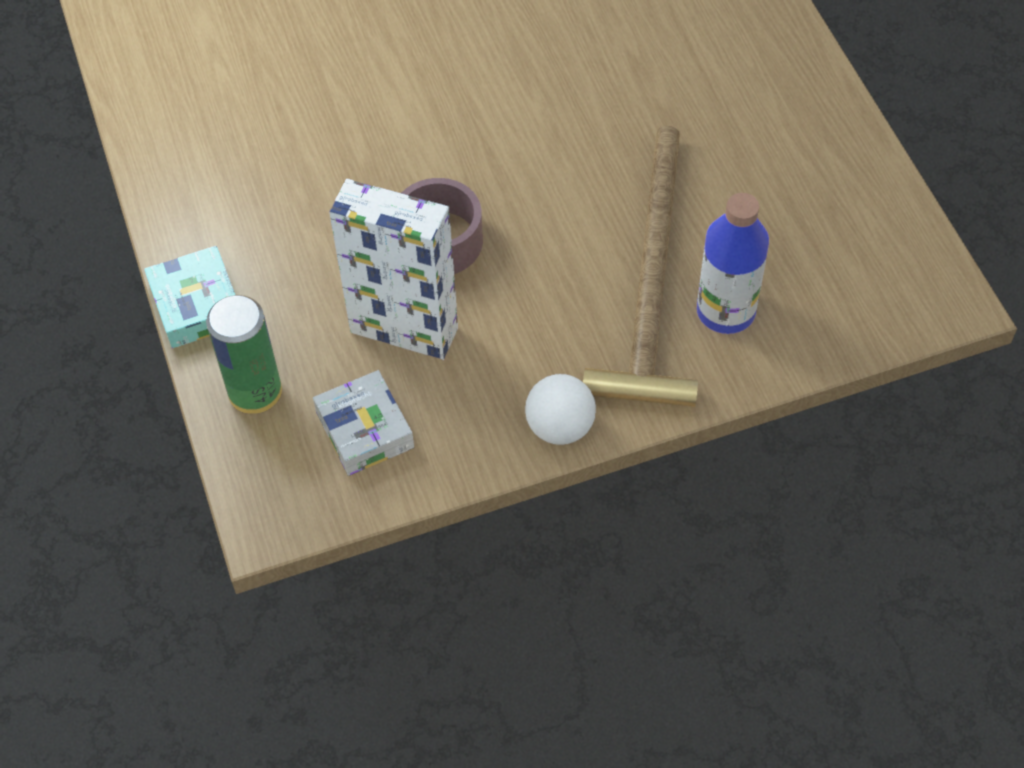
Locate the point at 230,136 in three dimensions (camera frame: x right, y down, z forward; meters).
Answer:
(-0.306, -0.269, 1.832)

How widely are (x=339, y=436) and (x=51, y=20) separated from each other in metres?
1.736

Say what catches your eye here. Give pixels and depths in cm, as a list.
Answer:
- ball (560, 409): 156.9 cm
- box (188, 293): 168.6 cm

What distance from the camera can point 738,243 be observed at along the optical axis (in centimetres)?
157.4

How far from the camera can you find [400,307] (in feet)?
5.314

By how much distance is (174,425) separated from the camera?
2578mm

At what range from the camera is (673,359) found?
1.670m

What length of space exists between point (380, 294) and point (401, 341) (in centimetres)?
7.5

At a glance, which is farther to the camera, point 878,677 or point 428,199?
point 878,677

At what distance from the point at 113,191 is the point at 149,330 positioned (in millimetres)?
296

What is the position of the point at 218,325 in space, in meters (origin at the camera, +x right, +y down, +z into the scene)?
(-0.268, -0.053, 1.538)

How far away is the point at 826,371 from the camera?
165.9cm

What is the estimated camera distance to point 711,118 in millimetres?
1835

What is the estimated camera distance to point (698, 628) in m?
2.385

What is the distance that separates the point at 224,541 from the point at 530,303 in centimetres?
39.1

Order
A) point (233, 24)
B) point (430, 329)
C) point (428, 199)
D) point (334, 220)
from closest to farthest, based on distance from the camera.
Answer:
point (334, 220) → point (430, 329) → point (428, 199) → point (233, 24)

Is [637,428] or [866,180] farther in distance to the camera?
[866,180]

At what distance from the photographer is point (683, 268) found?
1.728m
